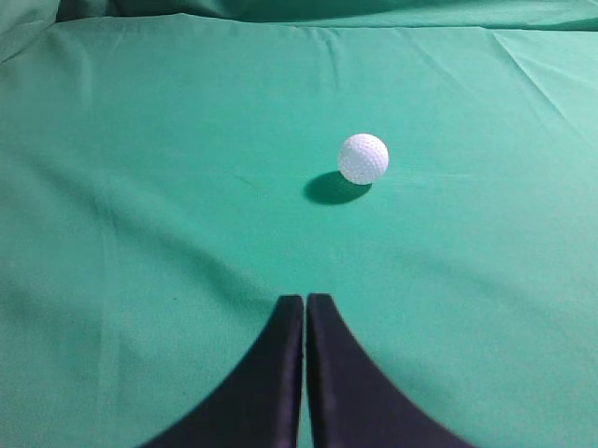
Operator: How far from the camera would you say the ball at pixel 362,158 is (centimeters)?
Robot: 31.4 centimetres or so.
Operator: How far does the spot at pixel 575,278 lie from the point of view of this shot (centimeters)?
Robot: Depth: 28.8 centimetres.
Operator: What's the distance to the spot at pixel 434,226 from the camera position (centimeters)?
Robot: Around 31.2 centimetres.
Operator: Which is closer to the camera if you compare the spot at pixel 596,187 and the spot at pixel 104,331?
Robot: The spot at pixel 104,331 is nearer.
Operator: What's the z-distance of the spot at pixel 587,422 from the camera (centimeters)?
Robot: 22.8 centimetres.
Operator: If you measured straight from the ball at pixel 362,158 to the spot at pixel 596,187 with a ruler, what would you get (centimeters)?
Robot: Somewhere around 18.9 centimetres.
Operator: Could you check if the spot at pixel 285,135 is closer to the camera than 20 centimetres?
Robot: Nope.
